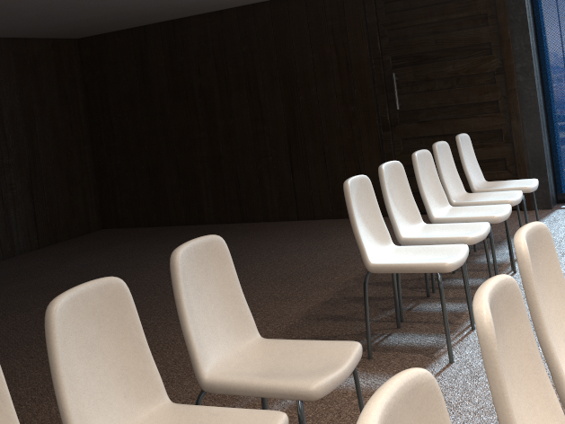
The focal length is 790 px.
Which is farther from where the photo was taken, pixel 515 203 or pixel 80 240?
pixel 80 240

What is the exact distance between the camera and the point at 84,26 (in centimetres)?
862

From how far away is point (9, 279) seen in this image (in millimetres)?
7453

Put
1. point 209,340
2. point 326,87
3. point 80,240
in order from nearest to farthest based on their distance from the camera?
point 209,340 < point 326,87 < point 80,240

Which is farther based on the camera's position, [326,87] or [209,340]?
[326,87]

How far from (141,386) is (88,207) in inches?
303

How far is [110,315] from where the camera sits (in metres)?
2.43

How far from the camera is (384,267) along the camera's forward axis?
160 inches

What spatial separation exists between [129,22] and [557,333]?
7339 mm

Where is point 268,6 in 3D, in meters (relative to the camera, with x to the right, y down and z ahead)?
(-0.15, -2.26, 8.49)

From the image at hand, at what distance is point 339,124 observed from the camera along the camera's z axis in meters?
8.39

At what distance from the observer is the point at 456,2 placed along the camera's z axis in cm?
763

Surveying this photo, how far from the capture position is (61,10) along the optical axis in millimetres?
7170

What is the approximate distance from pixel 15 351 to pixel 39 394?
37.1 inches

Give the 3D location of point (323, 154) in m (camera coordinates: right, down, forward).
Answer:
(0.44, -0.62, 8.53)

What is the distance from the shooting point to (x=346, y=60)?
323 inches

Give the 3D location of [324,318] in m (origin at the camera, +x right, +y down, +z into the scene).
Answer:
(0.25, 0.64, 4.96)

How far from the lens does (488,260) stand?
4.90m

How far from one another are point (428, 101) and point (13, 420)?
6507 millimetres

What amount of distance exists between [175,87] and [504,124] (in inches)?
150

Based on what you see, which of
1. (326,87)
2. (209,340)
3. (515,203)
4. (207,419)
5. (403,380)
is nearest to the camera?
(403,380)

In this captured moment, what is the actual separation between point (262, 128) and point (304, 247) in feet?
6.67

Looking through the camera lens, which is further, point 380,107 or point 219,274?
point 380,107
